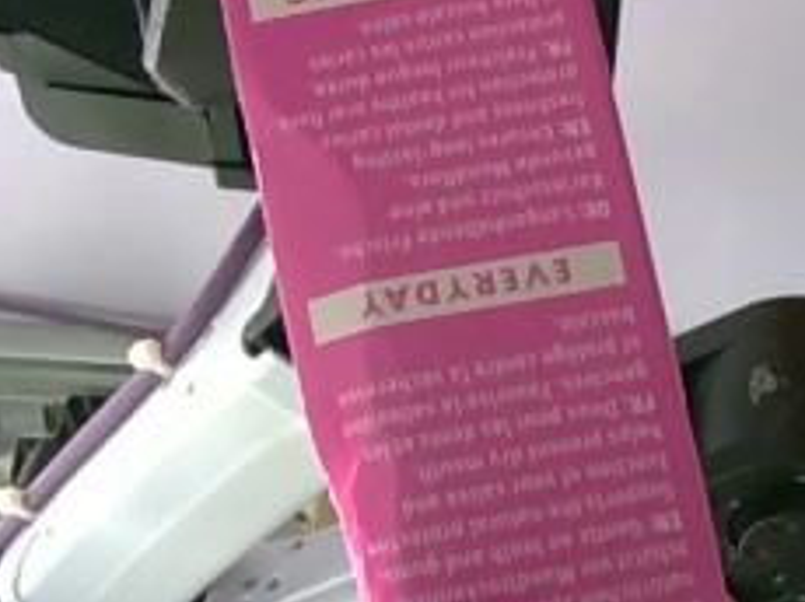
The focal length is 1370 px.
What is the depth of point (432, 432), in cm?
11.4
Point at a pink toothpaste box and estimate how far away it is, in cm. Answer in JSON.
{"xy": [481, 341], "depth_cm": 11.5}
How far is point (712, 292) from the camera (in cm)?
78.1
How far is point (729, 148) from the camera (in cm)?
71.5
